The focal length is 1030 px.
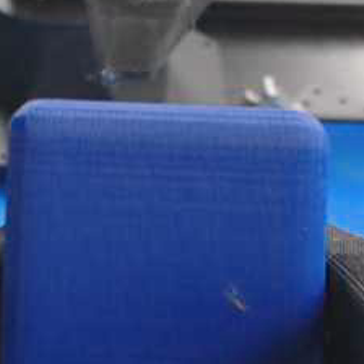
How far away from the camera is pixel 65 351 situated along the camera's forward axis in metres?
0.14

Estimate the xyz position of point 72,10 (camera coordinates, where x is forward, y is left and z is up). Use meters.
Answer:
(0.590, 0.062, 0.097)

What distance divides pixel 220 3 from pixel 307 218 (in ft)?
2.08

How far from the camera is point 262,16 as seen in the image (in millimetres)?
771

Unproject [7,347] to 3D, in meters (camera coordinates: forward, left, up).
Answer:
(0.141, 0.024, -0.023)

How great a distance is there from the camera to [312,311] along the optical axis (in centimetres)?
14.1

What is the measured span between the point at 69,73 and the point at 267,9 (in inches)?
8.77

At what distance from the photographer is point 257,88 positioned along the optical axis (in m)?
0.71

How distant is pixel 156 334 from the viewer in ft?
0.47

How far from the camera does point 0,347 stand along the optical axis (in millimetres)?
143

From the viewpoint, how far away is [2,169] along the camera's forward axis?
23.52 inches

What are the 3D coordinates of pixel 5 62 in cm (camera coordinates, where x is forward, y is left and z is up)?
(60.8, 10.4, 7.0)

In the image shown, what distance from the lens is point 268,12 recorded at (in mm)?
770

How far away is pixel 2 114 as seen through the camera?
0.62m
